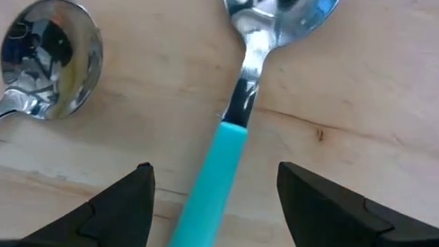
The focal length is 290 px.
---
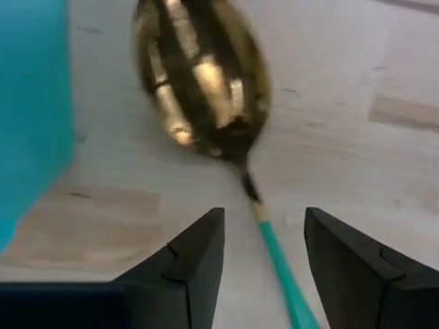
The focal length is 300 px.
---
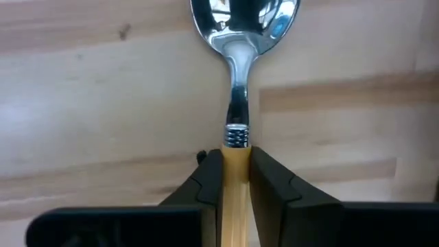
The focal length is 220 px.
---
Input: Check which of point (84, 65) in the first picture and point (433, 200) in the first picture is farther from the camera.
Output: Point (433, 200) in the first picture.
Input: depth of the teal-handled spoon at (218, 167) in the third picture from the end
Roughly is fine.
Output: It's 102 millimetres away.
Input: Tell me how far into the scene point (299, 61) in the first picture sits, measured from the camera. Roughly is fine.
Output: Looks like 108 millimetres.
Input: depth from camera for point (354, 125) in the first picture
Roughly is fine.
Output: Around 115 millimetres.
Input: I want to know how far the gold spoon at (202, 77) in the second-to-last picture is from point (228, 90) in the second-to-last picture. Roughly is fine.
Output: It comes to 9 millimetres.
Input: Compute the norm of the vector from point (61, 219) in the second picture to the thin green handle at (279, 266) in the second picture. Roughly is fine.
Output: approx 101 millimetres
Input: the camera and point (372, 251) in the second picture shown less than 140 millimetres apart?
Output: Yes.
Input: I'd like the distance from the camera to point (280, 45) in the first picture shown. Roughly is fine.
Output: Estimated at 102 millimetres.
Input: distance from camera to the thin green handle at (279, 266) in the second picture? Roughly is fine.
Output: 139 millimetres or so.
